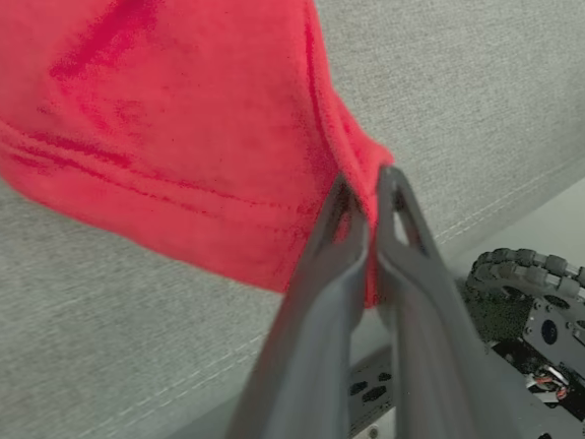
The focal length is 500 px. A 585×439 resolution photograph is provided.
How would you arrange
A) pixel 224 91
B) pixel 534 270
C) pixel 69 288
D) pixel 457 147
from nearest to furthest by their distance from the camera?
pixel 224 91 → pixel 69 288 → pixel 457 147 → pixel 534 270

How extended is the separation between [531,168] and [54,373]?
247 mm

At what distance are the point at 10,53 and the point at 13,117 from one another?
0.062 ft

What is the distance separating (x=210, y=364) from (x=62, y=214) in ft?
0.24

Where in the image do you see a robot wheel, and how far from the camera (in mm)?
[554, 304], 488 mm

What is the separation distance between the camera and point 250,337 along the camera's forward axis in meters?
0.19

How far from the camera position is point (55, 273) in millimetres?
168

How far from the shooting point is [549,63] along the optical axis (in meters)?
0.28

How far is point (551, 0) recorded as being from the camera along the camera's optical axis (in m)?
0.28

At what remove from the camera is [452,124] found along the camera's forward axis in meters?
0.24

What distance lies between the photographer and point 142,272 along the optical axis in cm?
17.9

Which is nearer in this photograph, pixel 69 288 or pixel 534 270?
pixel 69 288

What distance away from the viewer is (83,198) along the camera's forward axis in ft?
0.52

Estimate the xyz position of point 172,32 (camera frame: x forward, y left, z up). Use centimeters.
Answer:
(15.0, 3.7, 5.8)

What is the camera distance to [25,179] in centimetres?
15.5

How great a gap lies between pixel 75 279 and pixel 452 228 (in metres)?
0.17

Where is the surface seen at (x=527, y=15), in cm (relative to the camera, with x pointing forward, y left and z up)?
(26.7, -14.0, 12.1)
